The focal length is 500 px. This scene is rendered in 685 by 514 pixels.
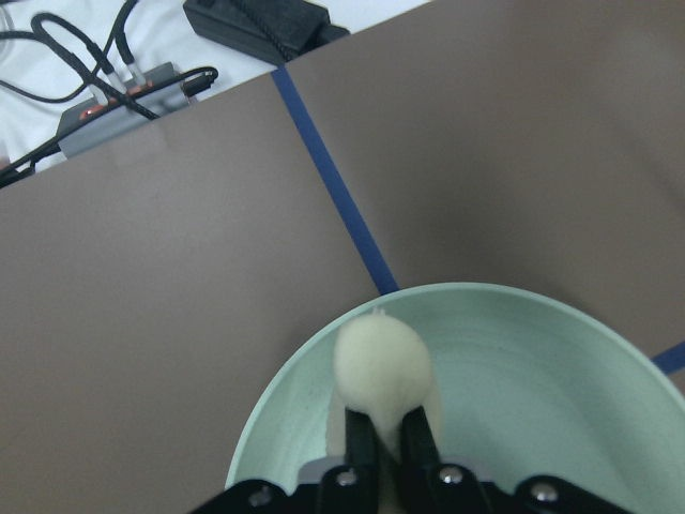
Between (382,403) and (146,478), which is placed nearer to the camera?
(382,403)

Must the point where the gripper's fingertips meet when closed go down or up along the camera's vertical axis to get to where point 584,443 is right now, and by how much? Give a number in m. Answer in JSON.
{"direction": "down", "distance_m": 0.023}

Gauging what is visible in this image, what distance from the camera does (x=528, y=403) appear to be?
0.222 meters

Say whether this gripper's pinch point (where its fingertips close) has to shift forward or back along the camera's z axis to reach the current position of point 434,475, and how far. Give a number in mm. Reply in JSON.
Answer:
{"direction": "back", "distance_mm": 47}

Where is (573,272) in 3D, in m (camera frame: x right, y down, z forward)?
(0.112, 0.008, 0.245)

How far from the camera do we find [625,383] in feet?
0.679

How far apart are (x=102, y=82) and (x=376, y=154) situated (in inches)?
7.55

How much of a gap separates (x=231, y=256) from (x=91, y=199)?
0.091 metres

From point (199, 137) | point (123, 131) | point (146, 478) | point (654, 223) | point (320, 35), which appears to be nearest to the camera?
point (146, 478)

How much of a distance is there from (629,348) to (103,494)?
242 millimetres

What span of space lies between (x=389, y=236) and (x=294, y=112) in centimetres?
9.5

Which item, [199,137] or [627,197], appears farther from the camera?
[199,137]

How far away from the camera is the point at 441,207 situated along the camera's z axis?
26.2 cm

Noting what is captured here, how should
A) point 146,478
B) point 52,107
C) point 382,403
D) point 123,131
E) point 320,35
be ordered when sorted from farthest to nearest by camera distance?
point 52,107, point 320,35, point 123,131, point 146,478, point 382,403

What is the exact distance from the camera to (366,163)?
274 millimetres

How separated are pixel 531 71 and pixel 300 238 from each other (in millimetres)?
165

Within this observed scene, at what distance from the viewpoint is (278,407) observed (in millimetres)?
212

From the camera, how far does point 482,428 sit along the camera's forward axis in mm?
221

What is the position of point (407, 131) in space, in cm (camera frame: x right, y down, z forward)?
(3.4, -7.0, 27.9)

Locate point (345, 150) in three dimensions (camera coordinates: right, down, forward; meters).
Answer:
(-0.001, -0.059, 0.278)

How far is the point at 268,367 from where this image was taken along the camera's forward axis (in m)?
0.242

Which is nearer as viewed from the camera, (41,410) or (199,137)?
(41,410)

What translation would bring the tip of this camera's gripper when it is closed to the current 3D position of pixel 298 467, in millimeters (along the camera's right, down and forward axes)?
(-33, 34, 56)

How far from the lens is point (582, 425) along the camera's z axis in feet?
0.710

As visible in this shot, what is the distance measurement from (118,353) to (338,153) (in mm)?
157

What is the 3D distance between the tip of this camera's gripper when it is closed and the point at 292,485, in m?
0.076

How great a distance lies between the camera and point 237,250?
26.3cm
